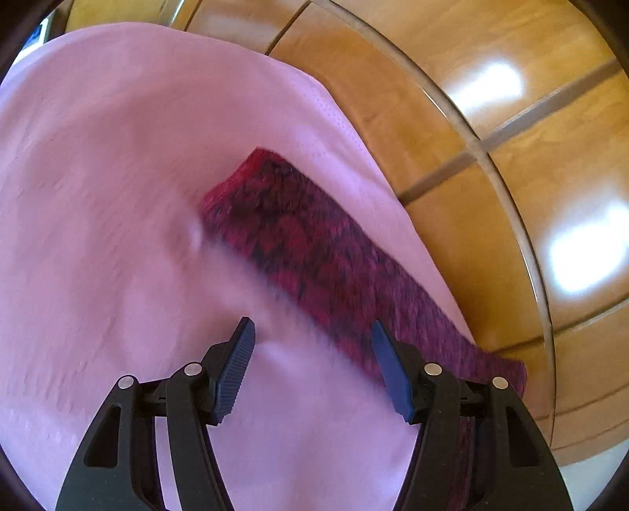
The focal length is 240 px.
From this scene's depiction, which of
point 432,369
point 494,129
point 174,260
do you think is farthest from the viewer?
point 494,129

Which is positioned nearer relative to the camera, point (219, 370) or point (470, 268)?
point (219, 370)

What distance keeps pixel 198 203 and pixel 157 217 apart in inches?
1.25

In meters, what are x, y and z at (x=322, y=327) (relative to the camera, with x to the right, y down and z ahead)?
(0.004, 0.049, 0.170)

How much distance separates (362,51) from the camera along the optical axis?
0.273 meters

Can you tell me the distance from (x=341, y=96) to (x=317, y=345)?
37.8 centimetres

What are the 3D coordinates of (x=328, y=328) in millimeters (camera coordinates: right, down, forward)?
(8, 51, 171)

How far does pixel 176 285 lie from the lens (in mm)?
119

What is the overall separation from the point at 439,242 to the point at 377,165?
0.547 feet

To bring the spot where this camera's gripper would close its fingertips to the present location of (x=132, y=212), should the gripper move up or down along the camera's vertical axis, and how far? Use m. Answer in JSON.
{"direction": "up", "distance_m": 0.063}

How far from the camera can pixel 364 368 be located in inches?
6.92

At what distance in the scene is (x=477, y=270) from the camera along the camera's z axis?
1.172 feet

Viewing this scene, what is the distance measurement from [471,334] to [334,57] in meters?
0.586

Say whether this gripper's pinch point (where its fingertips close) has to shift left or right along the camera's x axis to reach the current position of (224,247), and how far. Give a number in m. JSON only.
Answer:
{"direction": "left", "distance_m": 0.059}

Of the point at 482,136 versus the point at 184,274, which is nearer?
the point at 184,274

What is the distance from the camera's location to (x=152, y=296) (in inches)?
4.27

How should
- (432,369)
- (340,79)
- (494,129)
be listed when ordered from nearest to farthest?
1. (432,369)
2. (494,129)
3. (340,79)

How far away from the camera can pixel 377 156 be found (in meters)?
0.367

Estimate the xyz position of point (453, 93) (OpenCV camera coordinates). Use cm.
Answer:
(19.1, -23.1, 24.1)

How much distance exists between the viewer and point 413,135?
0.314 metres

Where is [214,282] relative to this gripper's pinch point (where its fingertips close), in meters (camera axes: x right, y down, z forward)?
(-0.061, -0.021, 0.005)

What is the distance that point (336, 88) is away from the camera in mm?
336

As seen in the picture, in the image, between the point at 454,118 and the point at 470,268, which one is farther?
the point at 470,268

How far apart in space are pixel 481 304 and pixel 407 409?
421 millimetres

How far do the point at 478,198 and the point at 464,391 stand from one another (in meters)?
0.332

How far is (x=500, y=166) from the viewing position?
25.5 centimetres

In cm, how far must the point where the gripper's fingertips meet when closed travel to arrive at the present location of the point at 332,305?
4.5
